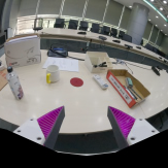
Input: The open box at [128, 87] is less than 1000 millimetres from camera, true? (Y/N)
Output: Y
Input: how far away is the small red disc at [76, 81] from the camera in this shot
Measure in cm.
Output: About 61.1 centimetres
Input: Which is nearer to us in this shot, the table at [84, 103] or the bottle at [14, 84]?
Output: The bottle
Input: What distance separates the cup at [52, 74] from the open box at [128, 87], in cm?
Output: About 57.1 centimetres
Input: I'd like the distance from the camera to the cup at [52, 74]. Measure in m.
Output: About 0.519 metres
